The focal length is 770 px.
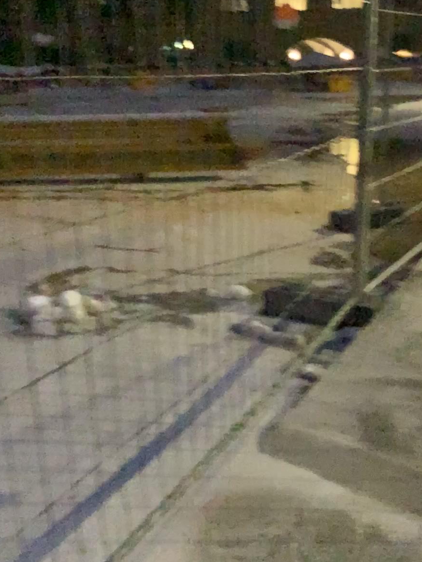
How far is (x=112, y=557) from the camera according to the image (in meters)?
2.22

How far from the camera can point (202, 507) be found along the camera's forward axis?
98.1 inches

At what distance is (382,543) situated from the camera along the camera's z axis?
226 cm

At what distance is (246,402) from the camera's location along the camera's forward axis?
10.5 feet

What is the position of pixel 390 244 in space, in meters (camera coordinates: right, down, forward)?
(1.15, -0.23, 4.93)

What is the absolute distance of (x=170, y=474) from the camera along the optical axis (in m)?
2.70

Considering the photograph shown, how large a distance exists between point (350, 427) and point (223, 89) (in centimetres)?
138

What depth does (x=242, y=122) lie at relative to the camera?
2601 millimetres

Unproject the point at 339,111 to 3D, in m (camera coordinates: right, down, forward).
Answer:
(0.60, -0.79, 3.61)

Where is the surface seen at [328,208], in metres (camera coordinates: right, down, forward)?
(0.55, -0.34, 3.63)

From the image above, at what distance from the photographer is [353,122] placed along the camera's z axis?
153 inches

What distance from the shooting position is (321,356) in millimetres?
3639

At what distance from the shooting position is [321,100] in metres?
3.37
